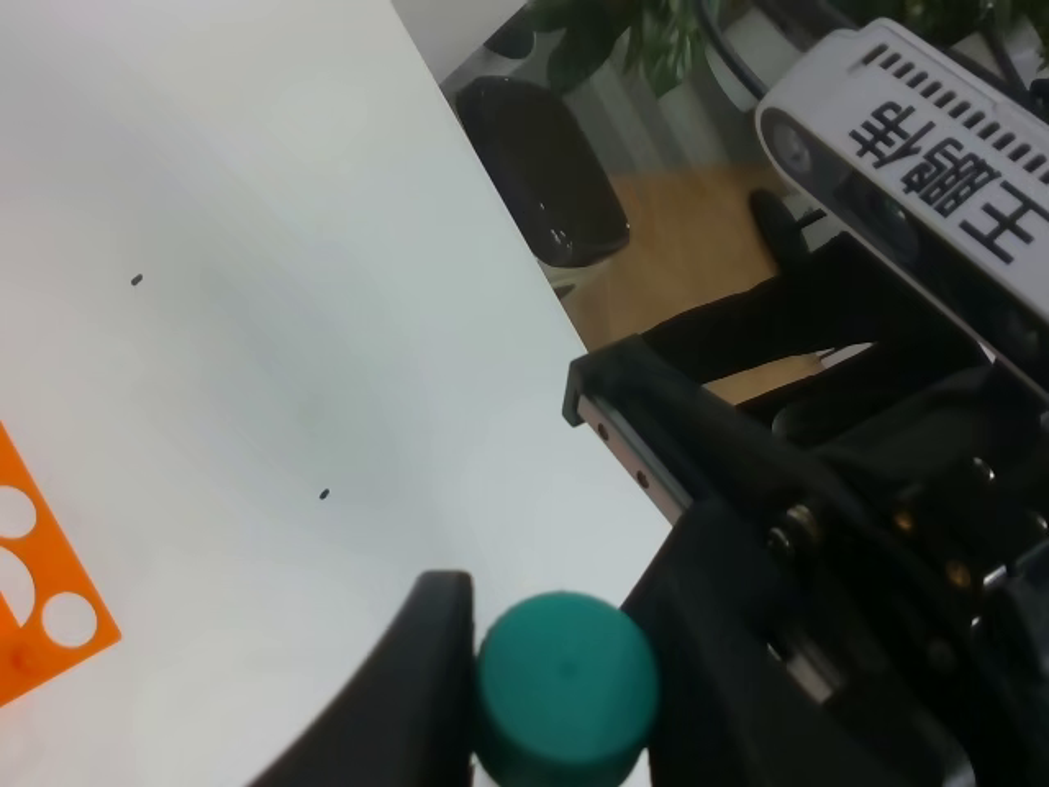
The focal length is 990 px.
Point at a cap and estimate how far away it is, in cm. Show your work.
Location: (567, 689)
Edges: (477, 689), (658, 689)
Apparent size = 658 − 477 = 181 px
Real size ≈ 1.8 cm
Distance from the camera = focal length × real size / apparent size = 990 × 1.8 / 181 = 9.8 cm
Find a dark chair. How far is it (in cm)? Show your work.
Location: (549, 174)
Edges: (491, 75), (599, 265)
Apparent size = √((599 − 491)² + (265 − 75)²) = 219 px
Real size ≈ 26.1 cm
Distance from the camera = focal length × real size / apparent size = 990 × 26.1 / 219 = 118.0 cm
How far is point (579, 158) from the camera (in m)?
1.286
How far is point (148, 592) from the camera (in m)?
0.381
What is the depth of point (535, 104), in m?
1.258
